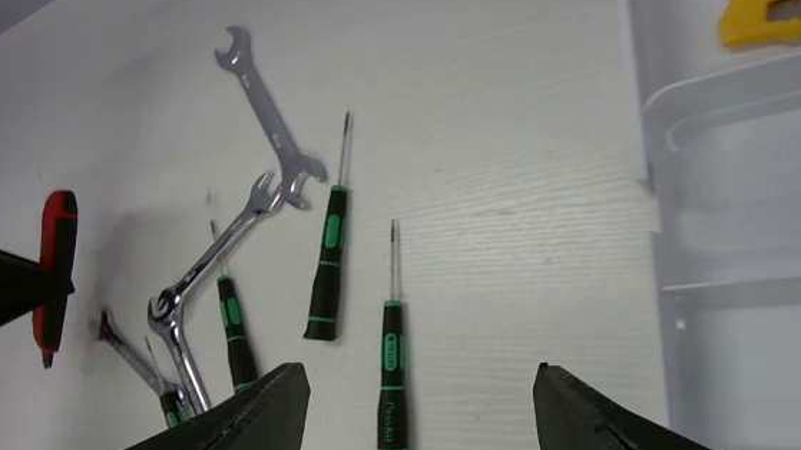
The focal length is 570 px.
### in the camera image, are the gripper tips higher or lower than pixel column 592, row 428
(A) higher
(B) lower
A

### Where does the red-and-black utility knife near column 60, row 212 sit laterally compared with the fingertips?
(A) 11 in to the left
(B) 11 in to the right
A

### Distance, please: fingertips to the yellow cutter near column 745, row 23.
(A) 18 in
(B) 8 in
B

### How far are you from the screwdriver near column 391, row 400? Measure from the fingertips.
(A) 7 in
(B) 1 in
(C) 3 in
A

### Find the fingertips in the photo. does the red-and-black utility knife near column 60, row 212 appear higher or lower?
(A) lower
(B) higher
B

